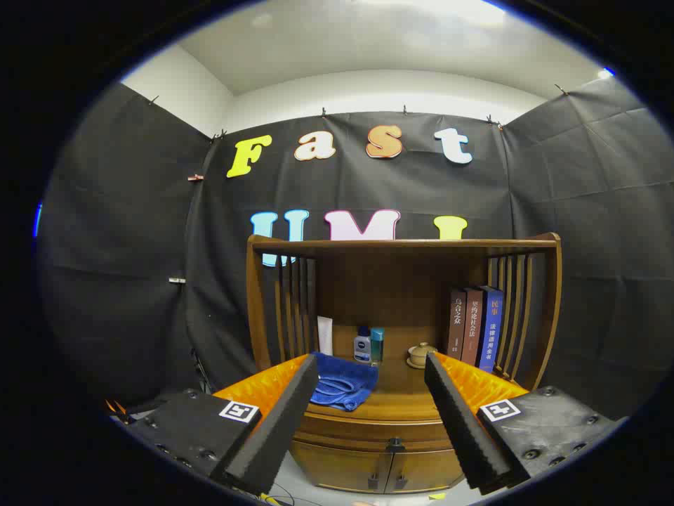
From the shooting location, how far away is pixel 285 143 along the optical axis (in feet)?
4.02

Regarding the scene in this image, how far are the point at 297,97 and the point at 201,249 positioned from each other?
1393 millimetres

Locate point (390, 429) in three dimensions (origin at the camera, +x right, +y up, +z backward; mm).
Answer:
(81, -373, -291)

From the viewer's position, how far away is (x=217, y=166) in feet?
4.18

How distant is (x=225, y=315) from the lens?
1156 millimetres

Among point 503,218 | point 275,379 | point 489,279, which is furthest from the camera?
point 503,218

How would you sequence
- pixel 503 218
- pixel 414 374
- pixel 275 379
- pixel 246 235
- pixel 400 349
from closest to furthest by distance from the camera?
1. pixel 275 379
2. pixel 414 374
3. pixel 400 349
4. pixel 503 218
5. pixel 246 235

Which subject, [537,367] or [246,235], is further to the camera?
[246,235]

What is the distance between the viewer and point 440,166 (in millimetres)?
1013

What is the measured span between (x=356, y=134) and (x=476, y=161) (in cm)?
68.5

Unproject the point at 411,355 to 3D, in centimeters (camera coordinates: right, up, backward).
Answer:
(19.8, -32.4, -55.1)

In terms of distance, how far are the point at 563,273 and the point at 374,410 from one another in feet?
3.05

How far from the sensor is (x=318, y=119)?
121.8cm

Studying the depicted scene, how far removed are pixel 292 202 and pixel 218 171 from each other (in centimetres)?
63.9

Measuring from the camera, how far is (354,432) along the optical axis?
0.31 metres

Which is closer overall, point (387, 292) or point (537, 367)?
point (537, 367)

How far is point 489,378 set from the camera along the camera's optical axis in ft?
0.27

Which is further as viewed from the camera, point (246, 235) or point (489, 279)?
point (246, 235)

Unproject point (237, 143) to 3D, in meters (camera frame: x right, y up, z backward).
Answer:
(-0.704, 0.841, -1.288)

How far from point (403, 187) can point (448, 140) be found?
45.9 centimetres

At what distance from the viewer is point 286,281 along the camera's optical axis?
0.54 m

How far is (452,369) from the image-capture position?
10.4 centimetres

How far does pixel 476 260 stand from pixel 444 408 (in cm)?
64.9
